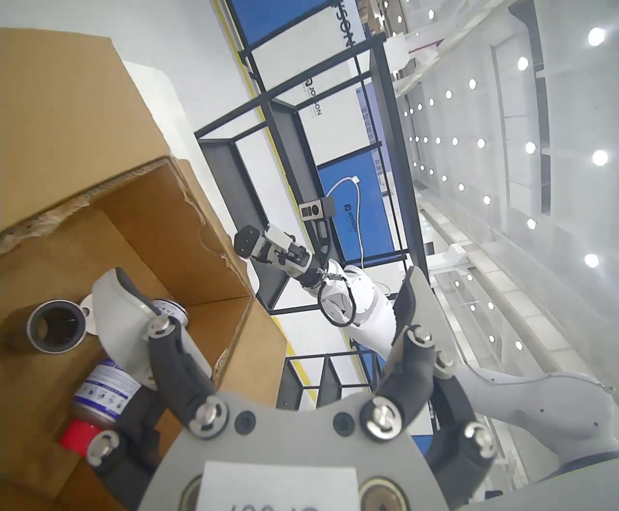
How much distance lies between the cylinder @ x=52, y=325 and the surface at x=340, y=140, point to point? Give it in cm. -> approx. 290.8 cm
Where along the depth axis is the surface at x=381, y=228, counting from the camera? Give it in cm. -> approx. 298.8 cm
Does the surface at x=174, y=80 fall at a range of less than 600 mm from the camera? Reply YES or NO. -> NO
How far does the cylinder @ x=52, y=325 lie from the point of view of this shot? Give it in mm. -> approx. 228 mm
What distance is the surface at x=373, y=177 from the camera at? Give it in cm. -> approx. 271.7 cm
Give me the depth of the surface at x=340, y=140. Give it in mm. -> approx. 2635 mm
